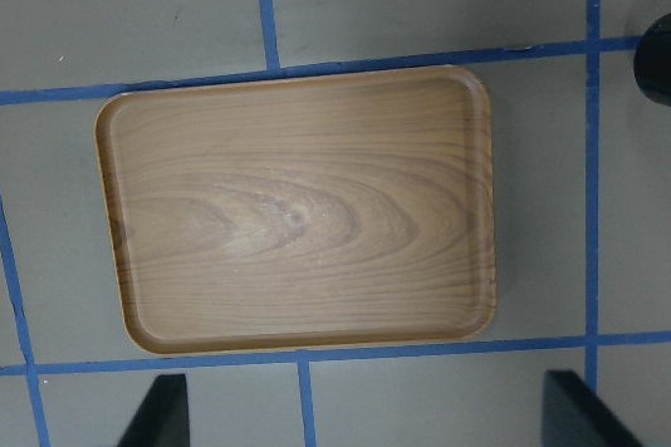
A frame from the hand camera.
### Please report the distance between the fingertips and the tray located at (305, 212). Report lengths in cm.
31.2cm

